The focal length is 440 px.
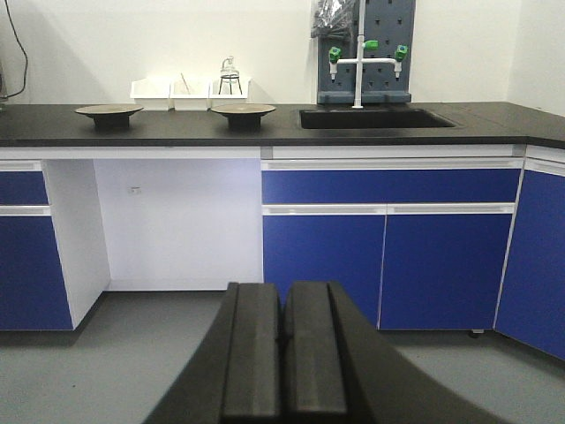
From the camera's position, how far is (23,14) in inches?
74.52

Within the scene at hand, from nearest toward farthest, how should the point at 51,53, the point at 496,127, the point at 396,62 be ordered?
the point at 496,127
the point at 396,62
the point at 51,53

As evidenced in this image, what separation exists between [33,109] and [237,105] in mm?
925

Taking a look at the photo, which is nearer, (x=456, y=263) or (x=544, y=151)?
(x=544, y=151)

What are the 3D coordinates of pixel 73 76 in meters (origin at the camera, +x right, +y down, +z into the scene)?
(-0.944, -0.554, 1.979)

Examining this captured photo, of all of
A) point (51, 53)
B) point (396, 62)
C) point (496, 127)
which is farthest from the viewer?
point (51, 53)

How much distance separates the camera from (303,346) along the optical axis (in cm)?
9.3

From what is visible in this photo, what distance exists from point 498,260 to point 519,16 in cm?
112.5

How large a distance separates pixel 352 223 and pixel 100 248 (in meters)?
1.04

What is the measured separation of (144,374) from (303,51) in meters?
1.43

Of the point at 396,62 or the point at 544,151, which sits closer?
the point at 544,151

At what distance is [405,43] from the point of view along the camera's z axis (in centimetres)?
188.4

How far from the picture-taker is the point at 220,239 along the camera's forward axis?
1819mm

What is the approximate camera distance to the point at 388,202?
1372mm

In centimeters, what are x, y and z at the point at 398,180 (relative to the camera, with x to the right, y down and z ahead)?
(35.4, -5.8, 134.9)

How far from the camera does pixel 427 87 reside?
1989mm

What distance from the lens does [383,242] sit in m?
1.42

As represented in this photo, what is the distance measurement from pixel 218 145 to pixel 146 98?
0.65 metres

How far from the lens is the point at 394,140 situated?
1.29m

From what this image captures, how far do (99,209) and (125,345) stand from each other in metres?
0.55

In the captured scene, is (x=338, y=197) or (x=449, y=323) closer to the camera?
(x=338, y=197)

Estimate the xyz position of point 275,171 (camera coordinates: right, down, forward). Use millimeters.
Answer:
(-24, -85, 1347)

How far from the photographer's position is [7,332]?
1664 millimetres
